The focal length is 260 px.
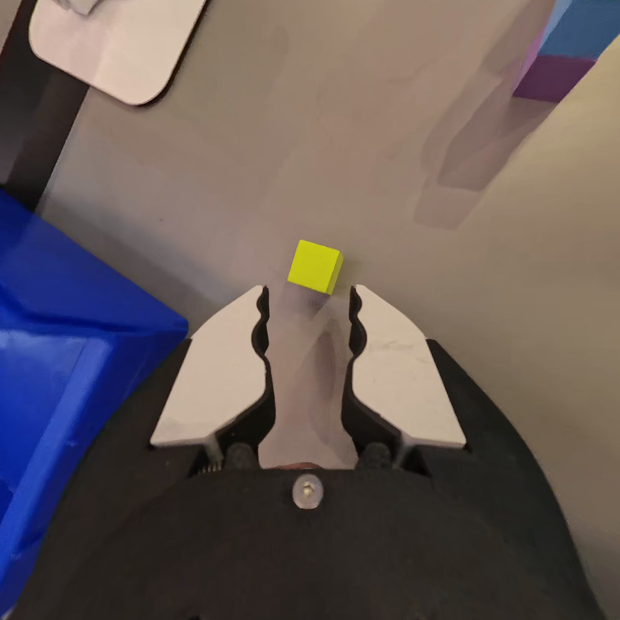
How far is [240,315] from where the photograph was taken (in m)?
0.103

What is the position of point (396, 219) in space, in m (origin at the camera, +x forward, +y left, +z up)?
(0.166, -0.055, 0.058)

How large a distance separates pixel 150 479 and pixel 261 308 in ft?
0.228

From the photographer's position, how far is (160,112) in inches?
8.12

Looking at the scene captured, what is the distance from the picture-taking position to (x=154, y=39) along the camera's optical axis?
203 millimetres

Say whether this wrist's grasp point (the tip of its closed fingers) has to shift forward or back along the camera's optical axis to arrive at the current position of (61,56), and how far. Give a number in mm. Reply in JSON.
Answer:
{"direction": "forward", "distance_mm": 82}

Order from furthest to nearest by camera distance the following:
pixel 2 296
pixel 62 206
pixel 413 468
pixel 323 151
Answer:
1. pixel 62 206
2. pixel 323 151
3. pixel 2 296
4. pixel 413 468

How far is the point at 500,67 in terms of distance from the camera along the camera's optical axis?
15.2 cm

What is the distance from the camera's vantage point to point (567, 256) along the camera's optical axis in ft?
0.472

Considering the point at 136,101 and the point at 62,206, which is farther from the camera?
the point at 62,206

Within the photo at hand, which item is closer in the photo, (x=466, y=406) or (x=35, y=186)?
(x=466, y=406)

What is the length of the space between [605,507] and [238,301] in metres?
0.220

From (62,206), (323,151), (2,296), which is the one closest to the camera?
(2,296)

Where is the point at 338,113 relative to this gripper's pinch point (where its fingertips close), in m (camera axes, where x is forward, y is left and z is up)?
(0.031, -0.019, 0.121)

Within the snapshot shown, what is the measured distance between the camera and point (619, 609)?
13.8 centimetres

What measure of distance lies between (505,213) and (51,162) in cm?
36.3

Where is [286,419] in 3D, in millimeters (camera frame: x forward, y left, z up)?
(182, 16, -77)

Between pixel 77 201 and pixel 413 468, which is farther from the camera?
pixel 77 201

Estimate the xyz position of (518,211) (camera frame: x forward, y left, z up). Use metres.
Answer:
(0.149, -0.120, 0.056)

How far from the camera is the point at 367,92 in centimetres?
16.9

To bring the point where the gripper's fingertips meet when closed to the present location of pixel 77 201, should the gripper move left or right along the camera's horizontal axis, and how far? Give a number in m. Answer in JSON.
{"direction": "left", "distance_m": 0.203}

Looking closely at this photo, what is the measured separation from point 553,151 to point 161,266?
0.267m

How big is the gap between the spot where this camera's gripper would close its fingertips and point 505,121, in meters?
0.151

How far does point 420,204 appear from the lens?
0.532ft

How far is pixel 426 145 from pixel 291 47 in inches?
4.69

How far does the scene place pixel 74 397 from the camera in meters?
0.126

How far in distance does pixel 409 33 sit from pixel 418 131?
0.206ft
